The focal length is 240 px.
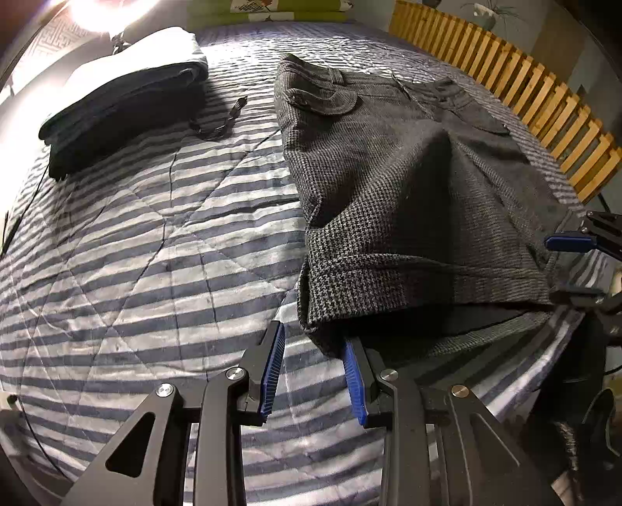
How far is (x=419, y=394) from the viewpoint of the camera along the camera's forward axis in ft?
0.211

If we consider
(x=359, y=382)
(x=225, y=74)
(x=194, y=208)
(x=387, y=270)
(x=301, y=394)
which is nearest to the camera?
(x=359, y=382)

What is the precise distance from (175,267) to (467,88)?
873 millimetres

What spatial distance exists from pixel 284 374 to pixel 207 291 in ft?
0.270

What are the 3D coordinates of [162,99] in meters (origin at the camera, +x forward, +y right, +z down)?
(0.234, -0.218, -0.235)

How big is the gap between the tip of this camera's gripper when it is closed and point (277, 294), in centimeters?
4.8

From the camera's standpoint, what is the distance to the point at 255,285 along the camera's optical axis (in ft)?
0.562

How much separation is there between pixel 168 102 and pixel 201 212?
0.744 ft

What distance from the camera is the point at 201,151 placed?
0.230 meters

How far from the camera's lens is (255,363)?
8.2 centimetres

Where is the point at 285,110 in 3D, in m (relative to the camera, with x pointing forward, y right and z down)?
(0.218, -0.029, -0.162)

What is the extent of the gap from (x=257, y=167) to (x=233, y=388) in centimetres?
20.8

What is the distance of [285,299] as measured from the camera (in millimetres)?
167

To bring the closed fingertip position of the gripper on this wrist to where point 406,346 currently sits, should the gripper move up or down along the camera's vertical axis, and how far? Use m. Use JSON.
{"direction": "down", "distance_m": 0.022}

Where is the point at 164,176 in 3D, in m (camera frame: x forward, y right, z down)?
(0.212, -0.161, -0.093)

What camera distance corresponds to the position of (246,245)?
0.606ft

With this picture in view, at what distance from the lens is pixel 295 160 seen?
0.581ft

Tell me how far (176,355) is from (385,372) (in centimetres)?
14.2

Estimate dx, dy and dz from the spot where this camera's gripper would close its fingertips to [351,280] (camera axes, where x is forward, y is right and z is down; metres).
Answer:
(-0.019, 0.019, -0.026)

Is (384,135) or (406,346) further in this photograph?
(384,135)

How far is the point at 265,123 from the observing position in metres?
0.260

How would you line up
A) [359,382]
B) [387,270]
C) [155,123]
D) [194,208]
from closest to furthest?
[359,382] < [387,270] < [194,208] < [155,123]

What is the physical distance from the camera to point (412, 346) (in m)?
0.142

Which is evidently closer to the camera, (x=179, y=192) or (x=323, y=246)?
(x=323, y=246)

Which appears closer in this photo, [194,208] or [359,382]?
[359,382]

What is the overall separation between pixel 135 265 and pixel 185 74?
0.904ft

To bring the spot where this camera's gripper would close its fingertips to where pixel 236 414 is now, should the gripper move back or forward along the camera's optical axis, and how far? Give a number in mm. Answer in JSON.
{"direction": "back", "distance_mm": 69}
